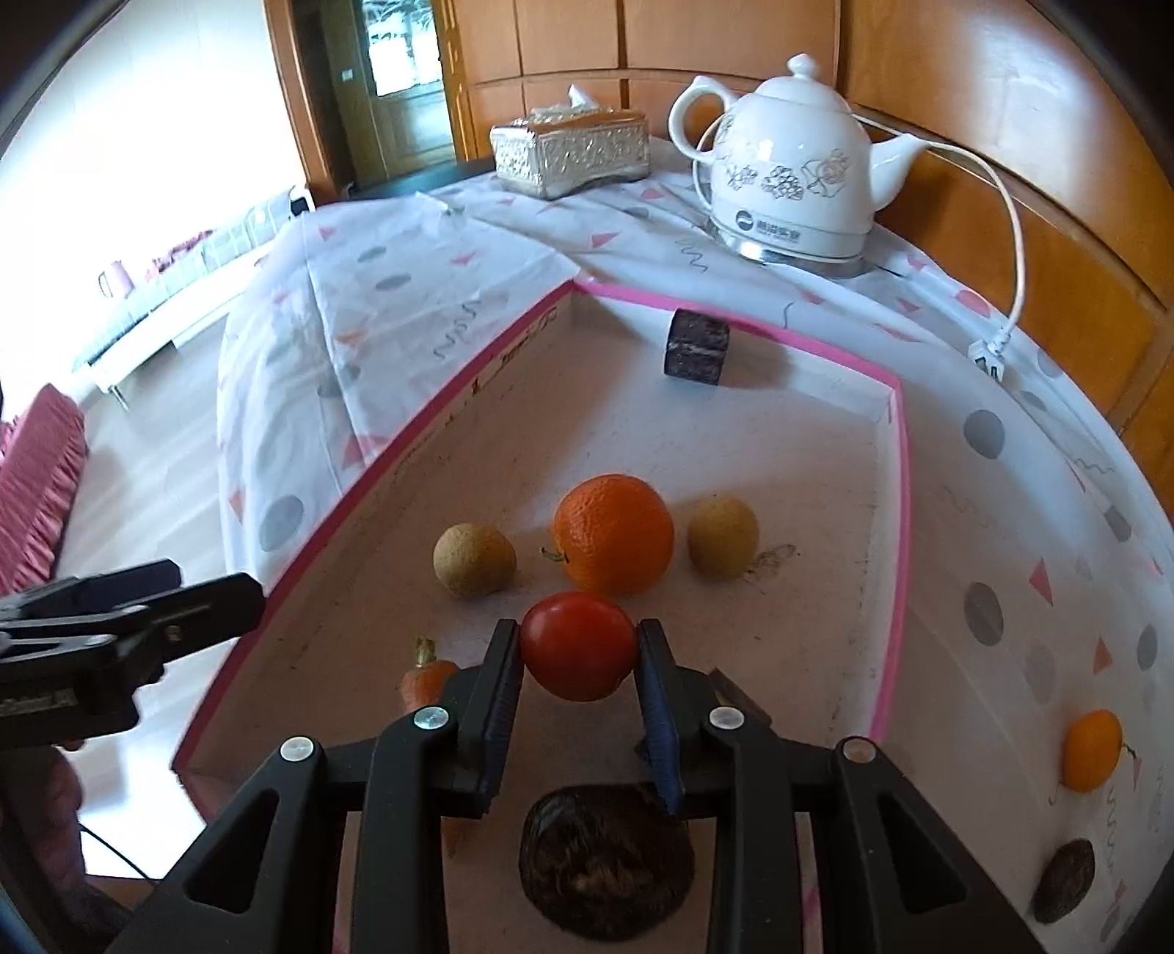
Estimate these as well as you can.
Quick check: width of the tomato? 2.9 cm
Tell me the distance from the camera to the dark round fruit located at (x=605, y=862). 8.3 cm
